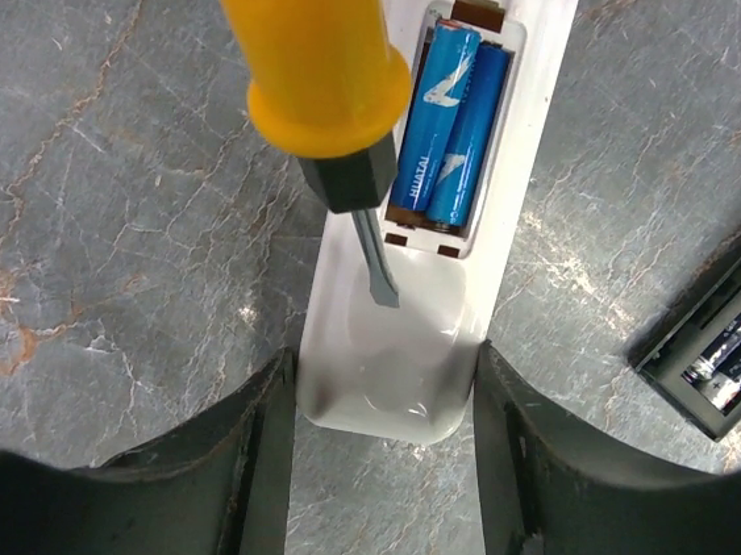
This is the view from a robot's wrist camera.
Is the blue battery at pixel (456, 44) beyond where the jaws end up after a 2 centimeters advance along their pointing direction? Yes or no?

yes

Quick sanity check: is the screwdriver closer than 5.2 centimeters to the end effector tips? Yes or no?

no

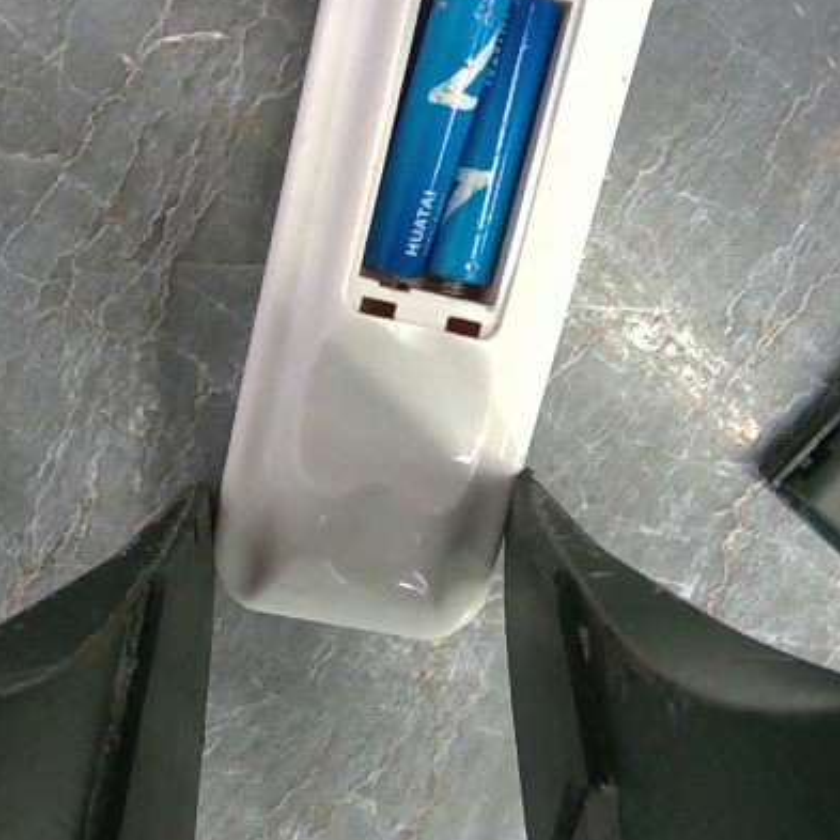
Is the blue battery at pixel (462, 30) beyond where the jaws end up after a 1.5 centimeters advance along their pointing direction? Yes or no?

yes

